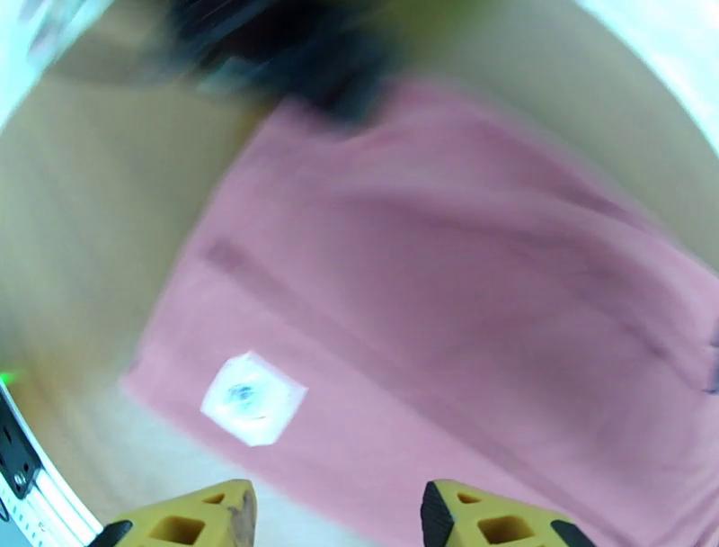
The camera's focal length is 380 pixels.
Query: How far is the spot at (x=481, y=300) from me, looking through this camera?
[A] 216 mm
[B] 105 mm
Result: A
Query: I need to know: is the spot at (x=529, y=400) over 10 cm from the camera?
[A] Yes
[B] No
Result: A
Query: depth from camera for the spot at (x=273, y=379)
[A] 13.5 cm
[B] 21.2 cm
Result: B
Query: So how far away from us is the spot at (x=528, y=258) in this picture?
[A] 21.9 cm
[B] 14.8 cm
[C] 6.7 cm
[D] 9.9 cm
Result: A
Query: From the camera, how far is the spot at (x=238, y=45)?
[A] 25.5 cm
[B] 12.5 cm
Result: B
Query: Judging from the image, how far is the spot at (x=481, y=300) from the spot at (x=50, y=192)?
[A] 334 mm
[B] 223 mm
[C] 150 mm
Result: A
